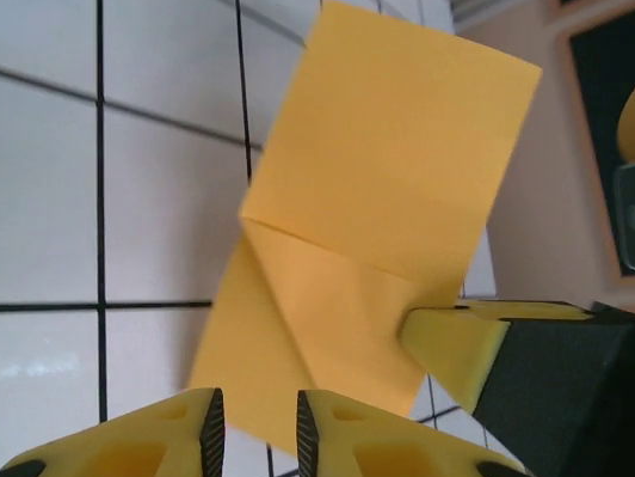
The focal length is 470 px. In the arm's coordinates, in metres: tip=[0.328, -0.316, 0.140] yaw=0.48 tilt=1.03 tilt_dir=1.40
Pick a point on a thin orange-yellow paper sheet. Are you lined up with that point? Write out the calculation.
Thin orange-yellow paper sheet: pixel (367, 208)
Going straight down, the gripper lands at: (19, 392)
Error right in the picture ≈ 0.090 m
Error up in the picture ≈ 0.073 m
Picture right, in the arm's axes = (cos(yaw), sin(yaw)) = (cos(0.48), sin(0.48)) = (0.887, 0.462)
Picture up, in the arm's axes = (-sin(yaw), cos(yaw)) = (-0.462, 0.887)
Move = error right * picture right + error up * picture up = 0.090 * (0.887, 0.462) + 0.073 * (-0.462, 0.887) = (0.046, 0.106) m
Target = tip + move = (0.328, -0.316) + (0.046, 0.106) = (0.374, -0.210) m
Distance to move = sqrt(0.046^2 + 0.106^2) = 0.116 m
Lined up (within 0.02 m)? 0.116 >= 0.02, so no
